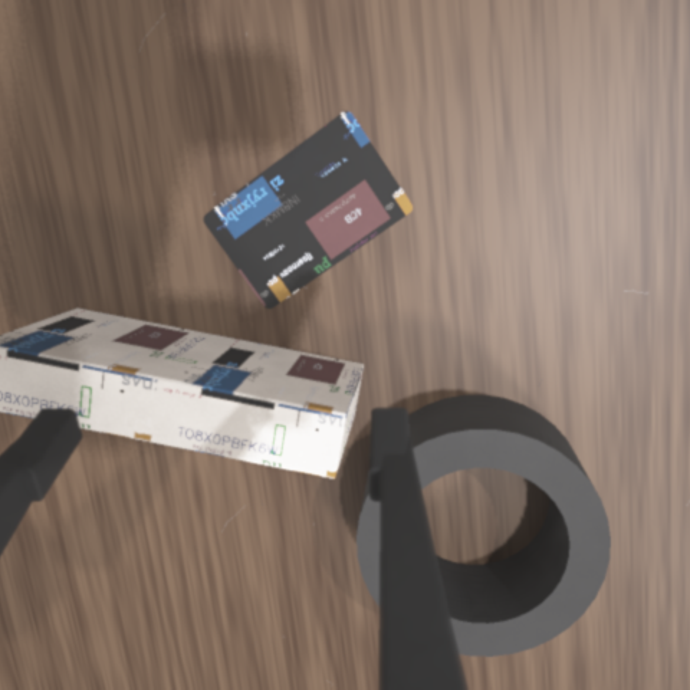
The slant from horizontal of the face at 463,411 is 90 degrees.
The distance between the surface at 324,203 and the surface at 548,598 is 20.6 cm.
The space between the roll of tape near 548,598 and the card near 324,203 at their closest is 8.2 cm.
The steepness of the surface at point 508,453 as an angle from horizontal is 0 degrees.
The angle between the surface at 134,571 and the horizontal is 0 degrees.
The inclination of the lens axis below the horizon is 75 degrees.
